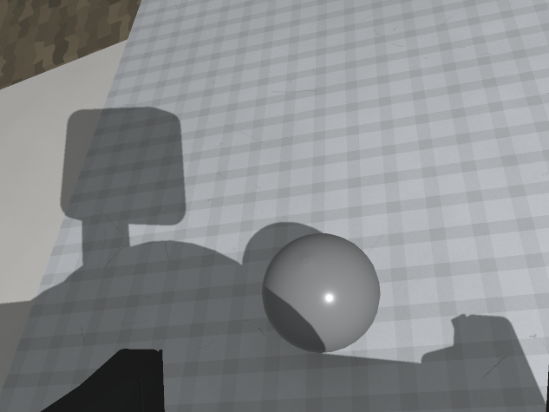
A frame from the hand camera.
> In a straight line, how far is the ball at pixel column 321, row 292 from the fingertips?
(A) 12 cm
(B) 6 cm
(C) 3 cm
C
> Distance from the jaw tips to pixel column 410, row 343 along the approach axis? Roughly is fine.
4 cm
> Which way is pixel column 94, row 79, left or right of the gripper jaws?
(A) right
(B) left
B
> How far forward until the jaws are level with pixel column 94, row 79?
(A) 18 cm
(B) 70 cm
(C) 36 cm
A
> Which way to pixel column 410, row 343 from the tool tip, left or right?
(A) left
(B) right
B
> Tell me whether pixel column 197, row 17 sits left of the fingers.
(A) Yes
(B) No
A
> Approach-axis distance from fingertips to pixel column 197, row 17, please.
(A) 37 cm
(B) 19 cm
B
